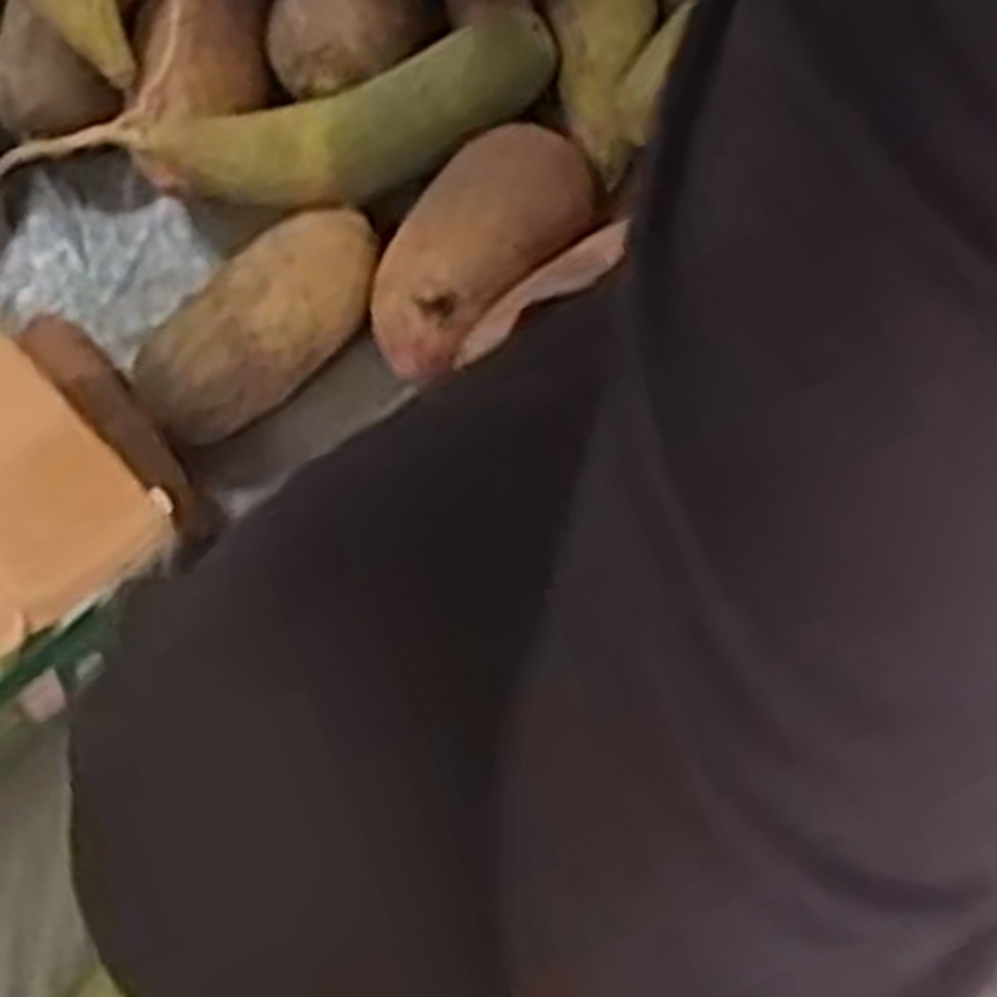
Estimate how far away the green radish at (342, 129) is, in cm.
75.9
